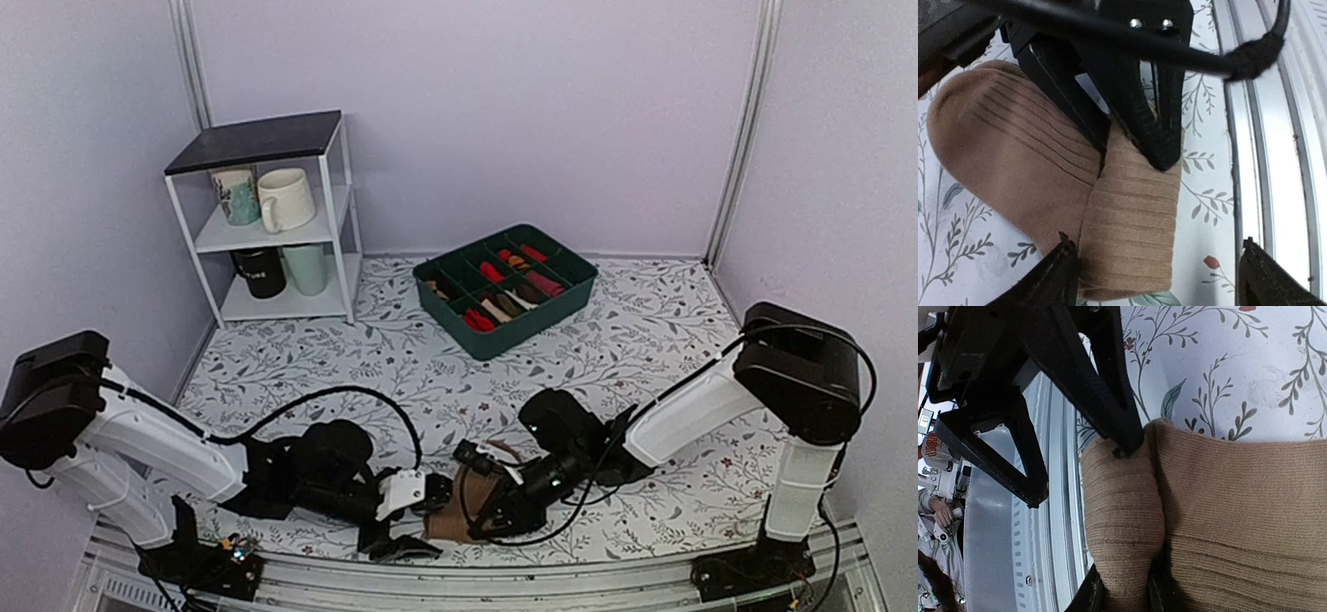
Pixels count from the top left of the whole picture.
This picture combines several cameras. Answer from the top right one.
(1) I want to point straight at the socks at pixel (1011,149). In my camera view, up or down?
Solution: Up.
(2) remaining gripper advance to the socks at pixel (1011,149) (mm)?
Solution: 55 mm.
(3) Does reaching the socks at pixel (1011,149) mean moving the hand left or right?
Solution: Left.
